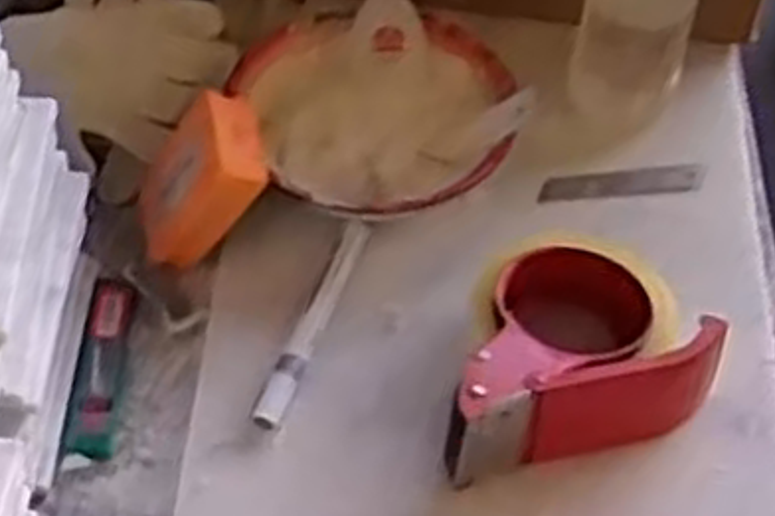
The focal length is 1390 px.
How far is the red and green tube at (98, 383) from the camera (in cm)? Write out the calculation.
Opposite edges: (118, 279), (83, 463)
Physical size across the view ≈ 10.2 cm
Size in the image = √((118 − 83)² + (463 − 279)²) = 187 px
Depth = focal length × physical size ÷ size in the image = 1390 × 10.2 ÷ 187 = 75.8 cm
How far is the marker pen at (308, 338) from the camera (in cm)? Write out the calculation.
Opposite edges: (360, 219), (260, 430)
Physical size across the view ≈ 12.6 cm
Size in the image = √((360 − 260)² + (430 − 219)²) = 233 px
Depth = focal length × physical size ÷ size in the image = 1390 × 12.6 ÷ 233 = 75.2 cm
